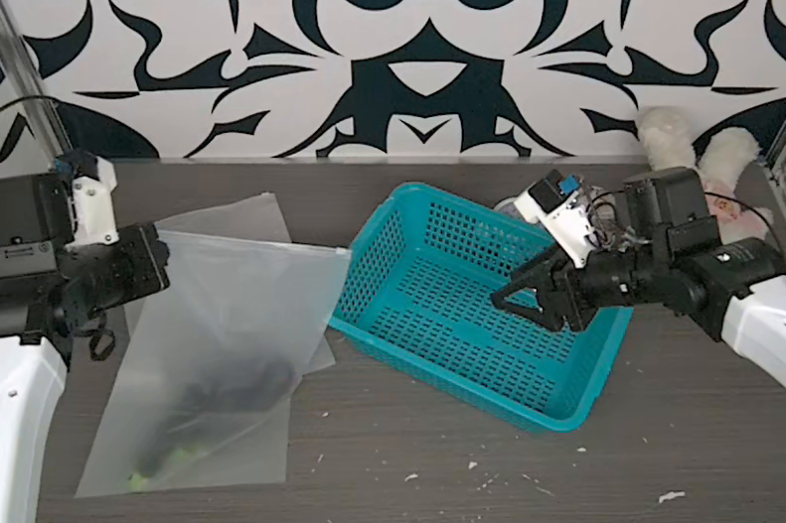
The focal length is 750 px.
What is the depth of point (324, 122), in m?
1.21
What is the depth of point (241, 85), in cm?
115.3
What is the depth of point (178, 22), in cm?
106.2
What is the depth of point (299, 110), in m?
1.19
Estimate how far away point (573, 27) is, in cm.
109.2
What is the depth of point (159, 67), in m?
1.12
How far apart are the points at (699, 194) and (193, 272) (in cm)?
51.7
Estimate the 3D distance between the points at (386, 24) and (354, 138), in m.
0.22
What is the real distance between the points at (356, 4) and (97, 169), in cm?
48.6
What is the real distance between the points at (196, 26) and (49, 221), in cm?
56.6
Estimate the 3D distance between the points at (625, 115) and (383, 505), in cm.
71.1
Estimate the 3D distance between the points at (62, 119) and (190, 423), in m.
0.60
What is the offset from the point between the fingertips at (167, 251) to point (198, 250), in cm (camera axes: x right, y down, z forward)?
2.8, -0.1, 1.6
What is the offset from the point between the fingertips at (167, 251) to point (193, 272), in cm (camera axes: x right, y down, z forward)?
1.7, 2.3, 3.8
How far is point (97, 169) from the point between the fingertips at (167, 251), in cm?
11.9
